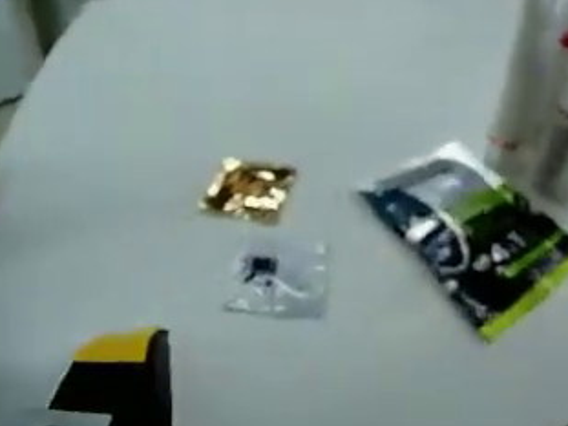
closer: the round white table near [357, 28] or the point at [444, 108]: The point at [444, 108].
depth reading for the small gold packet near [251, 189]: 312 mm.
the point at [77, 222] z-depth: 302 mm.
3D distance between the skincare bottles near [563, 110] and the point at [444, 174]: 113 mm.
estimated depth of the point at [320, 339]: 221 mm.
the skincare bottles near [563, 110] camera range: 221 mm.
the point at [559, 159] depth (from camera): 242 mm.
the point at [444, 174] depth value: 301 mm.
